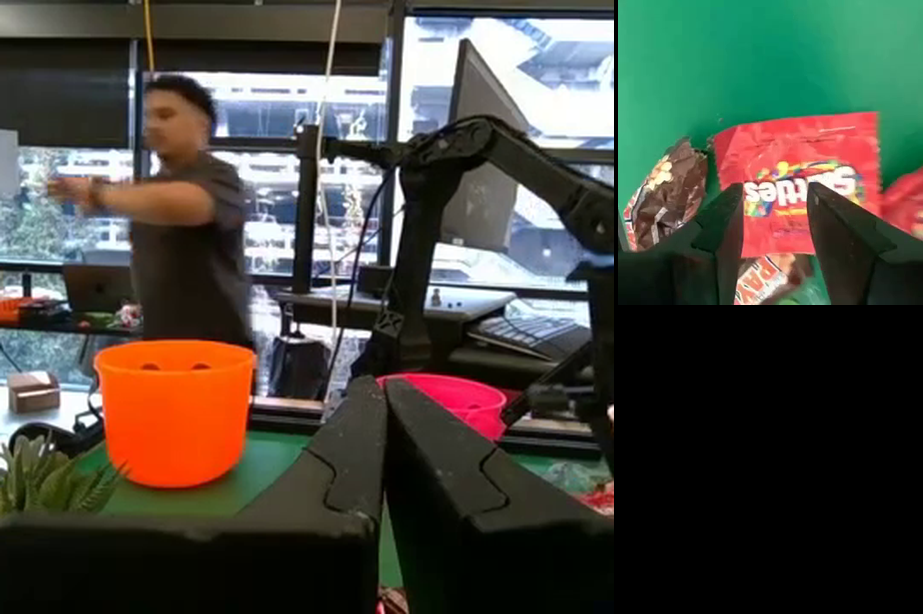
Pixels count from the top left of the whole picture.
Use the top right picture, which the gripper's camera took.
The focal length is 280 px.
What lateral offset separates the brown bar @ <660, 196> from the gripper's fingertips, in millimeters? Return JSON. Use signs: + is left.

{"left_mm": 54}

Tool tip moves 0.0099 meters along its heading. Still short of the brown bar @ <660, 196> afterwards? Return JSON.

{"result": true}

